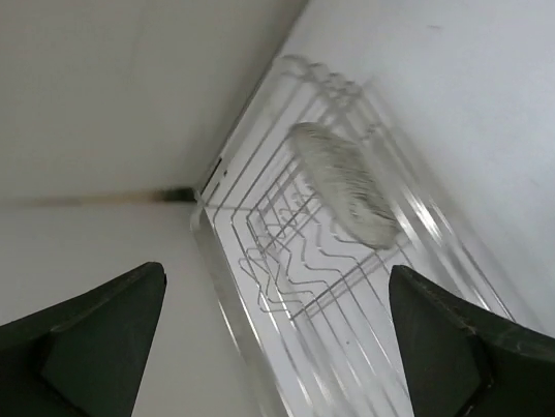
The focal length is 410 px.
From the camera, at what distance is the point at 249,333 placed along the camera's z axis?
692 millimetres

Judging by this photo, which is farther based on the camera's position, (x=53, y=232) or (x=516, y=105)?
(x=53, y=232)

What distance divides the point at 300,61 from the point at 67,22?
0.276 m

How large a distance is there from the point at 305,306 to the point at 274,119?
0.274m

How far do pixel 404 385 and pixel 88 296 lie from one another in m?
0.428

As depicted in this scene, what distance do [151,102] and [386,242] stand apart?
403 millimetres

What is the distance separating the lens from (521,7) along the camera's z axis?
338mm

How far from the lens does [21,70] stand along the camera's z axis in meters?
0.470

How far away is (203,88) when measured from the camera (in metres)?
0.602

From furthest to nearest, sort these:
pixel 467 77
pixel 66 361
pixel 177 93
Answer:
pixel 177 93 > pixel 467 77 > pixel 66 361

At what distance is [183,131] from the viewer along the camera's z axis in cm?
66.5

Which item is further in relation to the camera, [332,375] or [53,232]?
[53,232]

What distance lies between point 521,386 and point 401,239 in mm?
393

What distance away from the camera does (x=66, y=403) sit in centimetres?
8.7

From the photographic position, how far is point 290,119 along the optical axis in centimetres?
57.3

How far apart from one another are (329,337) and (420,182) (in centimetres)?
24.5

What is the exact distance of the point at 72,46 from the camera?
0.470 meters

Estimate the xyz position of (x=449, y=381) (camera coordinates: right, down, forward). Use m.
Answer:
(0.039, 0.039, 0.089)

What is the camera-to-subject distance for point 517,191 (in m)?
0.347

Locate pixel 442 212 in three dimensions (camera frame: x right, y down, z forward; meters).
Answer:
(0.166, 0.004, 0.403)

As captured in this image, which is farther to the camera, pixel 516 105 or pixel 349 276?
pixel 349 276

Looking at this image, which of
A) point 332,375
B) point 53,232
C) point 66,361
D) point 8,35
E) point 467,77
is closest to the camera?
point 66,361

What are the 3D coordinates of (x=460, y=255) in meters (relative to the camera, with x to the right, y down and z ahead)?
(0.179, 0.046, 0.389)
